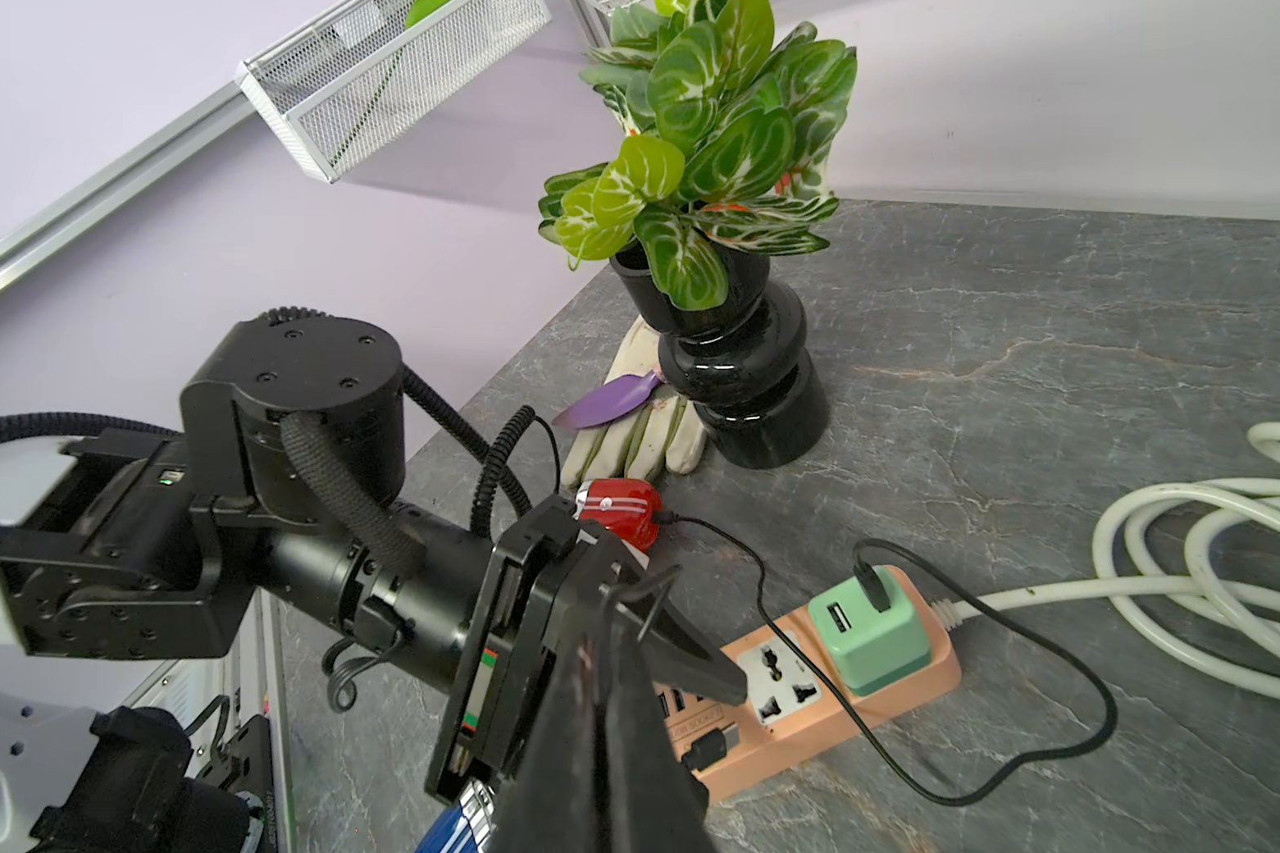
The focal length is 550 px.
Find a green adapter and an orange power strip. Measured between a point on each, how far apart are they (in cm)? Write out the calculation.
Green adapter: pixel (864, 615), depth ≈ 23.5 cm
Orange power strip: pixel (766, 748), depth ≈ 26.2 cm
Gap in the image plane ≈ 7.9 cm
Depth gap = 26.2 - 23.5 = 2.7 cm
Straight-line distance = √(gap in the image plane² + depth gap²) = √(7.9² + 2.7²) = 8.3 cm
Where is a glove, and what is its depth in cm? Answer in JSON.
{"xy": [651, 440], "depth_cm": 47.1}
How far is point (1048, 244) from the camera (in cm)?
41.3
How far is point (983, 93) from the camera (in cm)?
45.1
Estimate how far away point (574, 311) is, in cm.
72.0
